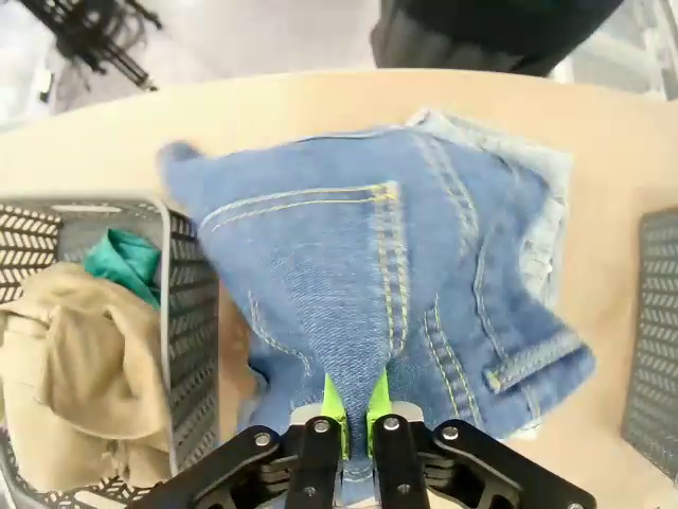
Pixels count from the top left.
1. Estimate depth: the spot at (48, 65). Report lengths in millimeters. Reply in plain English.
Seen from the camera, the spot at (48, 65) lies at a depth of 1163 millimeters.
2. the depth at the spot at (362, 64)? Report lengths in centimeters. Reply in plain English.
The estimated depth of the spot at (362, 64) from the camera is 121.2 centimeters.
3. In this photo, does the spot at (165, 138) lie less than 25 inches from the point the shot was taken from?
yes
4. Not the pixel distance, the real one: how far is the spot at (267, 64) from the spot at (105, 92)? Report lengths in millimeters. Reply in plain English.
As the crow flies, the spot at (267, 64) to the spot at (105, 92) is 697 millimeters.
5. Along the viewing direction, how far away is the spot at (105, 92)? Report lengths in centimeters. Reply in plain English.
Measured from the camera, the spot at (105, 92) is 125.9 centimeters away.
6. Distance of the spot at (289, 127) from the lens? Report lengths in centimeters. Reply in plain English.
Looking through the camera, the spot at (289, 127) is about 34.8 centimeters away.
